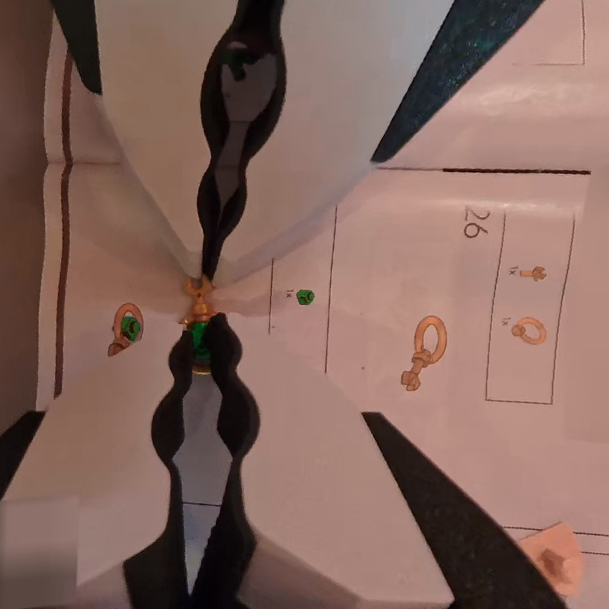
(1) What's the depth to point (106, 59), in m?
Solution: Roughly 0.098m.
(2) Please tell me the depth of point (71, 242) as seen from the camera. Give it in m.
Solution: Roughly 0.146m.
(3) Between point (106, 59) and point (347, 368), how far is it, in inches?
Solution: Roughly 3.9in.
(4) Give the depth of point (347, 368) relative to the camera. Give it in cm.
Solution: Roughly 15.1cm.
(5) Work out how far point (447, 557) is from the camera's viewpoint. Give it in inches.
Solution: Roughly 2.8in.
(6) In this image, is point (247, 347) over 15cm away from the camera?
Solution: No.
